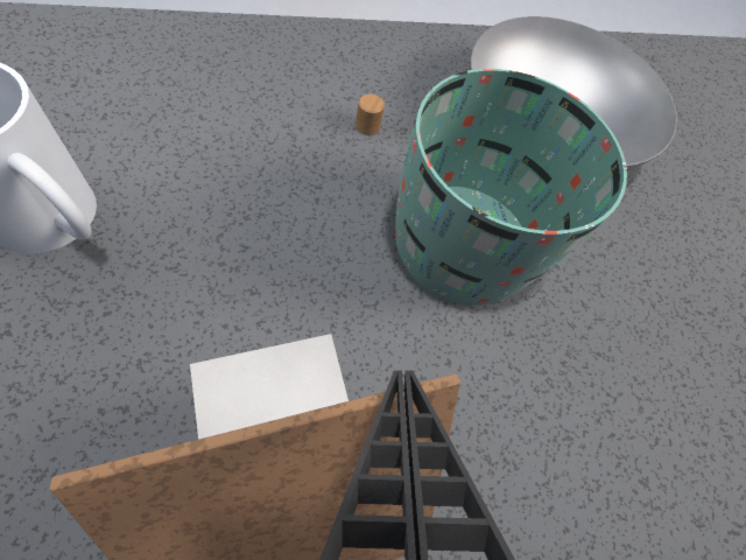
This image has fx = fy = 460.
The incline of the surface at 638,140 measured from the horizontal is 45 degrees.
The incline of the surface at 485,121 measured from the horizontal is 88 degrees.
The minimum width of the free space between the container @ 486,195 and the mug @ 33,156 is 204 mm.
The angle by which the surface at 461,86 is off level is 90 degrees.
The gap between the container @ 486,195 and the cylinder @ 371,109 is 71 mm.
